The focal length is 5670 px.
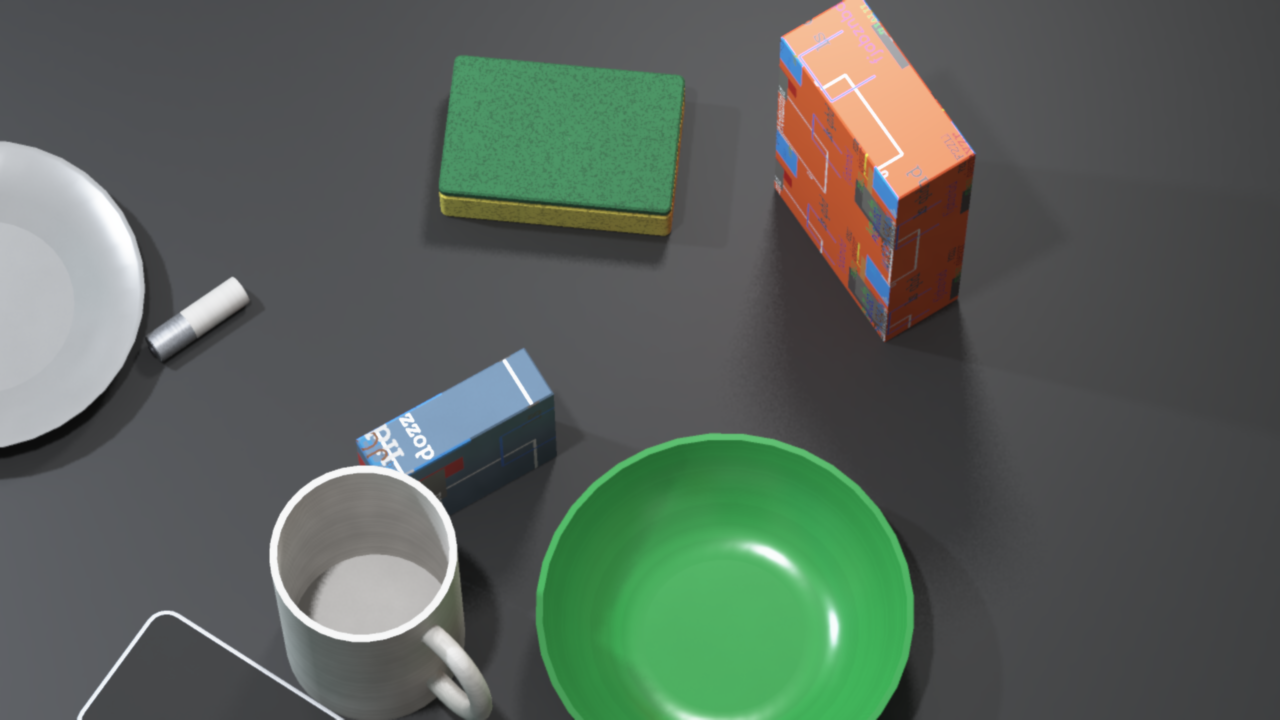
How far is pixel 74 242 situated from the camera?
2.64 meters

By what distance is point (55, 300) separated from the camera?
2.64 metres

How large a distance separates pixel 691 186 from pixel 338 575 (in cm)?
25.3

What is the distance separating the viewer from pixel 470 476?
2569 millimetres

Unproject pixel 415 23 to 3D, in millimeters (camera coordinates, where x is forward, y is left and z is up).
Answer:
(2693, 107, 160)

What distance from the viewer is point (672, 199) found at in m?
2.63

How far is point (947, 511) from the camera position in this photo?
102.31 inches

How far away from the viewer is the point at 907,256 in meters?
2.55

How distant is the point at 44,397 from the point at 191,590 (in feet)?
0.38

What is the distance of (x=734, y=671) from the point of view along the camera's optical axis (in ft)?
8.42

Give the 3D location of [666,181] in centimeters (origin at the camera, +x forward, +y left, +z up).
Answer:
(262.9, -1.2, 8.3)

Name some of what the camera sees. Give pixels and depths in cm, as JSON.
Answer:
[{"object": "box", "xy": [471, 434], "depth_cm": 252.9}, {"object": "battery", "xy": [197, 319], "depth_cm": 262.1}]

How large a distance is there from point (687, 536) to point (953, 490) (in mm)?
125

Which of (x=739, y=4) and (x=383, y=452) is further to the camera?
(x=739, y=4)

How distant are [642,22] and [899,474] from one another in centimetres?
25.8

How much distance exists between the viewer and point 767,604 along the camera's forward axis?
257.8cm
